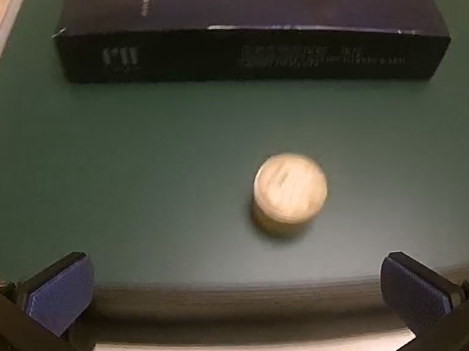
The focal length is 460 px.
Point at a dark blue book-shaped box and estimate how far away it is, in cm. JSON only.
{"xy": [256, 0], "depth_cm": 30.6}
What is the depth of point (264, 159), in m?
0.295
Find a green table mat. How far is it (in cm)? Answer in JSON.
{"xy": [165, 145], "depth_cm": 29.9}
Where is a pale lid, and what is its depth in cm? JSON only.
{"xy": [290, 197], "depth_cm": 25.5}
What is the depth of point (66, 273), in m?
0.114
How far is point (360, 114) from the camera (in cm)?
31.8
